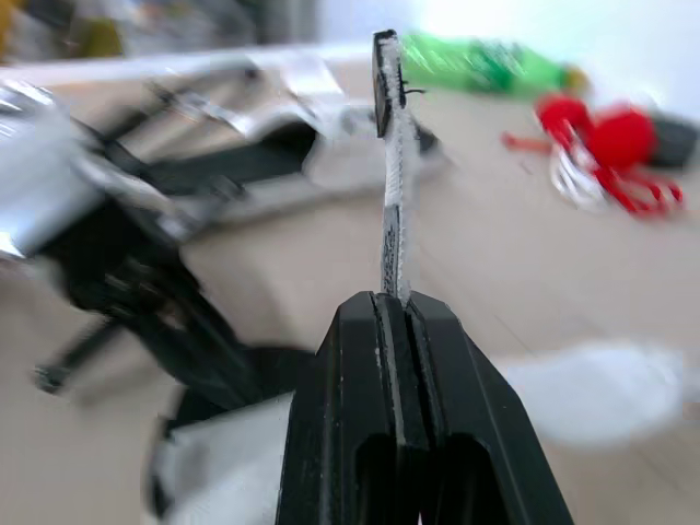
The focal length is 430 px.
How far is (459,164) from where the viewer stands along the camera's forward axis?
1.486 ft

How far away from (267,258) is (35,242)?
0.163 meters

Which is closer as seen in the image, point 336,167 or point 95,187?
point 95,187

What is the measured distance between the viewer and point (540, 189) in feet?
1.373

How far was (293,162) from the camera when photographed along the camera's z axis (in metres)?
0.353

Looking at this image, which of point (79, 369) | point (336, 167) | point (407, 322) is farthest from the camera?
point (336, 167)

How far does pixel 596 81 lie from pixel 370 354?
27.71 inches

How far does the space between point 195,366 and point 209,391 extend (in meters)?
0.012

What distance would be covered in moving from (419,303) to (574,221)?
35.2 centimetres

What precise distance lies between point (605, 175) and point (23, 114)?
1.562 ft

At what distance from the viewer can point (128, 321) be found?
0.600ft

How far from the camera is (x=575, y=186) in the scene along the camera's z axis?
0.428 m

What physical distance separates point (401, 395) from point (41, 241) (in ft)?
0.479

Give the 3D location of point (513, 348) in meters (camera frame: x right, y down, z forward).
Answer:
(0.096, 0.048, 0.252)

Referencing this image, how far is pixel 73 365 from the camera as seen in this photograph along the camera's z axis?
200mm

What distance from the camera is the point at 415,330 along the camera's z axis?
73 millimetres

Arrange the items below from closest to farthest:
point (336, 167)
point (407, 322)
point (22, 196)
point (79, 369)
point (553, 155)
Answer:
point (407, 322), point (22, 196), point (79, 369), point (336, 167), point (553, 155)

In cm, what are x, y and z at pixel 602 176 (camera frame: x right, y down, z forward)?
(25.8, -9.1, 43.7)

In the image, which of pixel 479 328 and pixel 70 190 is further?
pixel 479 328

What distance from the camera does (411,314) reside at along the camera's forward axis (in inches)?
3.07

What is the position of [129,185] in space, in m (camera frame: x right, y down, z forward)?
(-0.087, -0.032, 0.169)

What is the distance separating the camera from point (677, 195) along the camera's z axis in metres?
0.402

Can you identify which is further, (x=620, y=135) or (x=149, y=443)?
(x=620, y=135)
